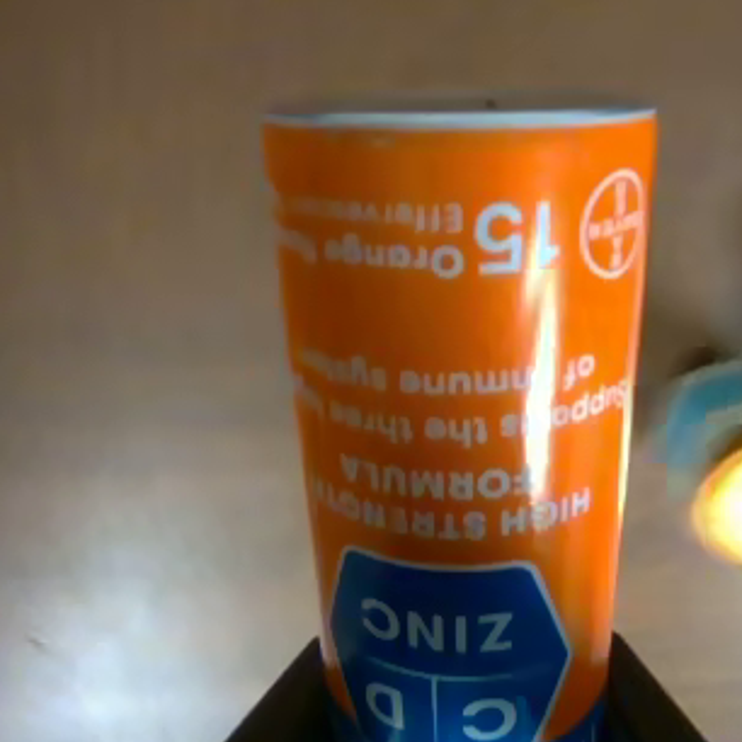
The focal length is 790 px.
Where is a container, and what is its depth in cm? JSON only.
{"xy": [464, 202], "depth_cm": 5.4}
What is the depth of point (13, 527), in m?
0.257
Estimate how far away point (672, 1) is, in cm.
20.5
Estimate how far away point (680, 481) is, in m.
0.258
